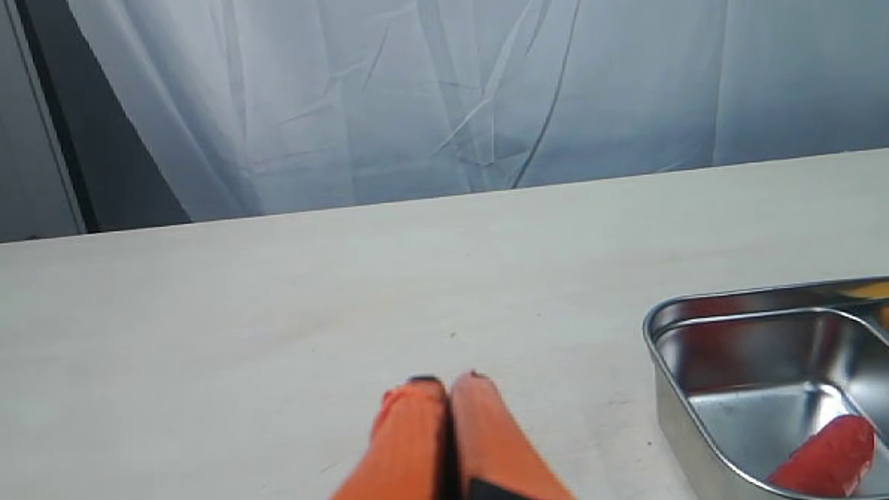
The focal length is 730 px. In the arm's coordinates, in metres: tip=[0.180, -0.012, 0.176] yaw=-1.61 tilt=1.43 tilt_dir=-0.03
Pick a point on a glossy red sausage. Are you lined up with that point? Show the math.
Glossy red sausage: pixel (831, 464)
Spot straight below the gripper: below the picture
Offset right in the picture ≈ 0.177 m
Offset up in the picture ≈ 0.162 m
Picture right, in the arm's axes = (cos(yaw), sin(yaw)) = (cos(-1.61), sin(-1.61)) = (-0.039, -0.999)
Picture up, in the arm's axes = (-sin(yaw), cos(yaw)) = (0.999, -0.039)
Move = offset right × picture right + offset up × picture up = 0.177 × (-0.039, -0.999) + 0.162 × (0.999, -0.039) = (0.155, -0.183) m
Goal = tip + move = (0.180, -0.012) + (0.155, -0.183) = (0.335, -0.195) m
Distance to move = √(0.155² + (-0.183)²) = 0.240 m
Lined up (within 0.02 m)? 0.240 ≥ 0.02, so no
